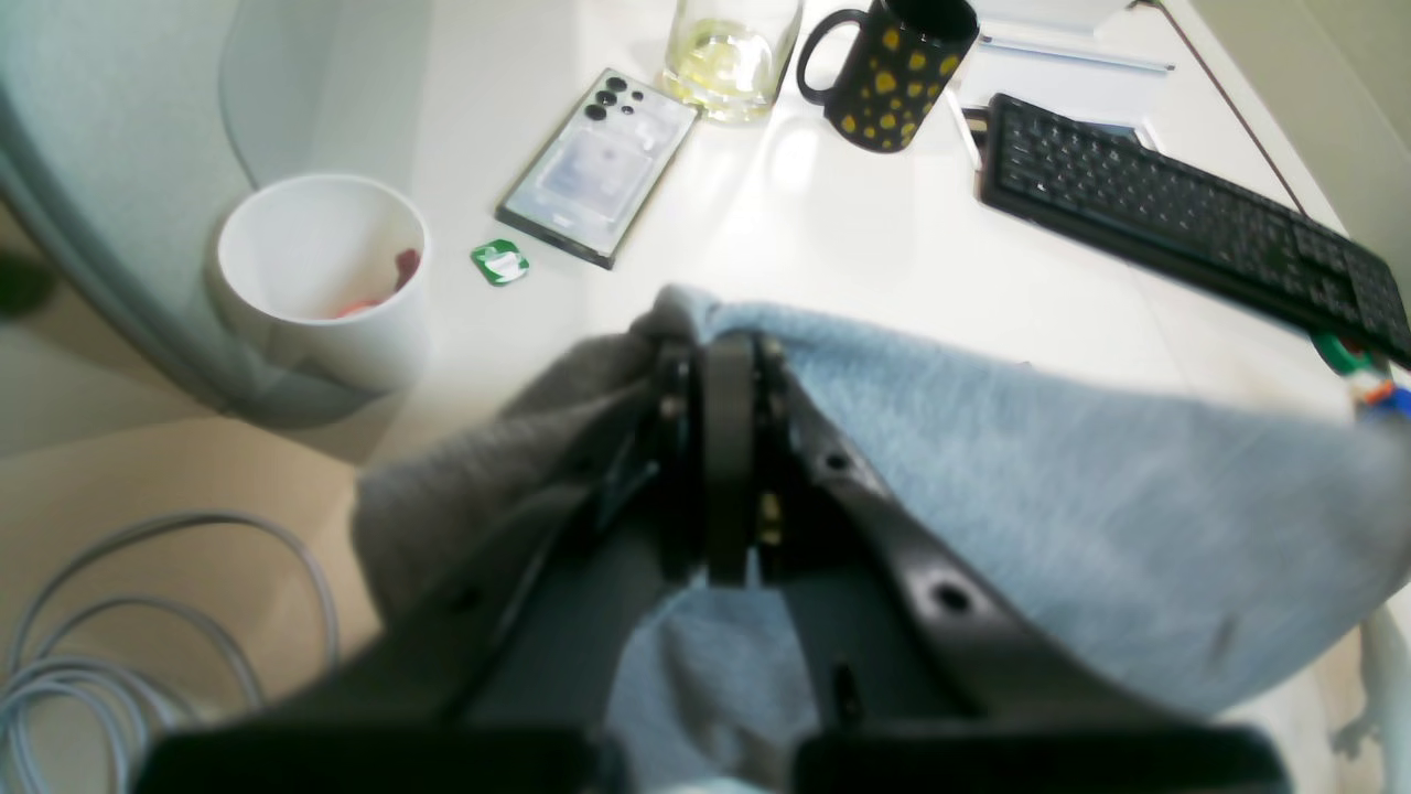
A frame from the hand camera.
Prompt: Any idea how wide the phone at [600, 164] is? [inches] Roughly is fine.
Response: 3 in

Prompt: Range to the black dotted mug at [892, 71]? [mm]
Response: 432 mm

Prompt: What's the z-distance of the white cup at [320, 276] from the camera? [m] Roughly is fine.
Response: 0.29 m

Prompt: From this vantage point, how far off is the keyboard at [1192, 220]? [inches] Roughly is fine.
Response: 21 in

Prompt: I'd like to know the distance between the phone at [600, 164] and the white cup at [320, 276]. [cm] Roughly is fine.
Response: 20 cm

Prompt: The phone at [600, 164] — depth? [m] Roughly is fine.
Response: 0.42 m

